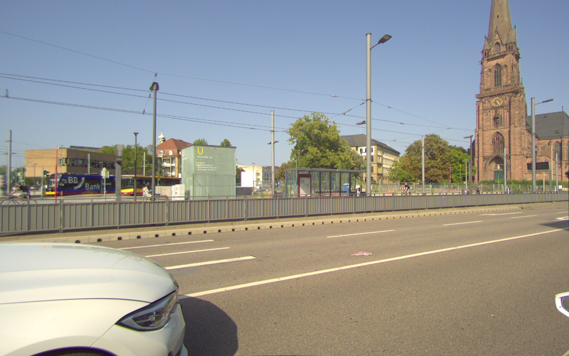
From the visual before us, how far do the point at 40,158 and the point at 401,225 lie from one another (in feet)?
207

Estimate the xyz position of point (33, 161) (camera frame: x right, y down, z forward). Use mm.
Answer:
(-44889, -3170, 51842)

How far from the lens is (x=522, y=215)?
14.4m

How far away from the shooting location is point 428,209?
17287 mm

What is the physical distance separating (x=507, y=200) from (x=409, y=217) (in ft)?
50.1

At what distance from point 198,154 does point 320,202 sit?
37.7 ft

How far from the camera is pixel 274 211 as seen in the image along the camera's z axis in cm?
1202

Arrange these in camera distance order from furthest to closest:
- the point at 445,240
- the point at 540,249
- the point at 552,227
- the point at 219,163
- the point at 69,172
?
the point at 69,172 → the point at 219,163 → the point at 552,227 → the point at 445,240 → the point at 540,249

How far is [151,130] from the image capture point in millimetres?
9816

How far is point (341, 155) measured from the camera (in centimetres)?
7839

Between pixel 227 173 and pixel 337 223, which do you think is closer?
pixel 337 223

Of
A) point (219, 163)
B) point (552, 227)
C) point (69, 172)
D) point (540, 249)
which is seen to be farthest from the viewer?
point (69, 172)

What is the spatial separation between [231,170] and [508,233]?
17853 mm

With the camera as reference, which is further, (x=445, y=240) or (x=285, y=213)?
(x=285, y=213)

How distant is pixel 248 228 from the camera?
10279 millimetres

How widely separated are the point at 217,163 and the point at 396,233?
15964mm

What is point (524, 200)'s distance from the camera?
24.0 metres

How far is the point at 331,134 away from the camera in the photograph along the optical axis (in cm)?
7638

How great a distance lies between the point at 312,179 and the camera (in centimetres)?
2649

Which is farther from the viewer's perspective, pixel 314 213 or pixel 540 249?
pixel 314 213

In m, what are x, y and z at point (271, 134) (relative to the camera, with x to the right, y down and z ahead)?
(-1.29, -3.57, 23.83)

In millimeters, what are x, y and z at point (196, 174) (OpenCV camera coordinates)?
(-6538, -390, 21087)

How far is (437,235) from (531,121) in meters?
24.8
